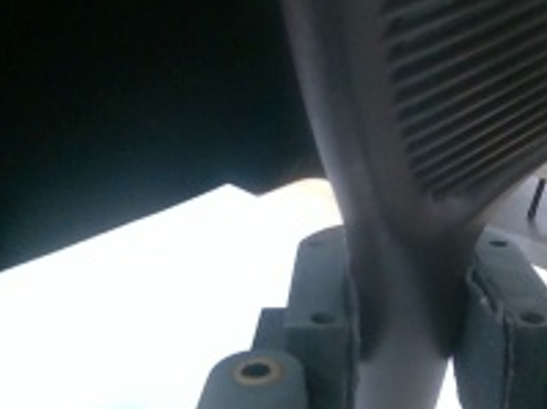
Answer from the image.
point (309, 344) depth ... 7.5 cm.
deeper object, point (438, 371) vs point (182, 391) ... Point (182, 391).
point (311, 64) depth (from camera) ... 6.3 cm.
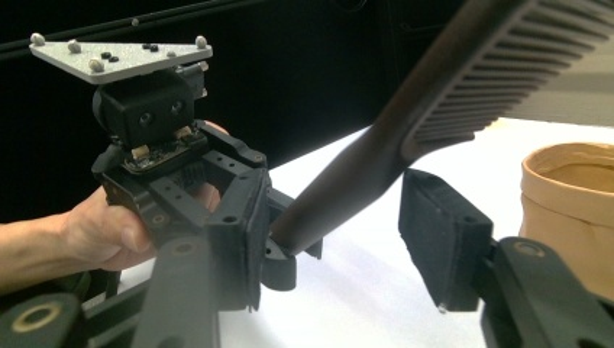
point (322, 218) depth ... 11.4 cm.
deeper object, point (314, 190) vs point (390, 331) ... Point (390, 331).
point (278, 283) depth (from camera) ... 13.6 cm.
